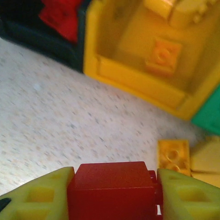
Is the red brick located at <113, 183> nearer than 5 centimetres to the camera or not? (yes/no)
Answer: No.
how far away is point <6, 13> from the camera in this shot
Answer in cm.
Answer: Roughly 20.8 centimetres.
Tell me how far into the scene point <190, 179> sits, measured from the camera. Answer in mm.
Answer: Roughly 74 millimetres.
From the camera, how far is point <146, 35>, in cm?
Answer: Roughly 22.1 centimetres.
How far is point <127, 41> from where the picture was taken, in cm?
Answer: Roughly 22.3 centimetres.
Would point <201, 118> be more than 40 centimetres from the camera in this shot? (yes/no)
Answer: No.
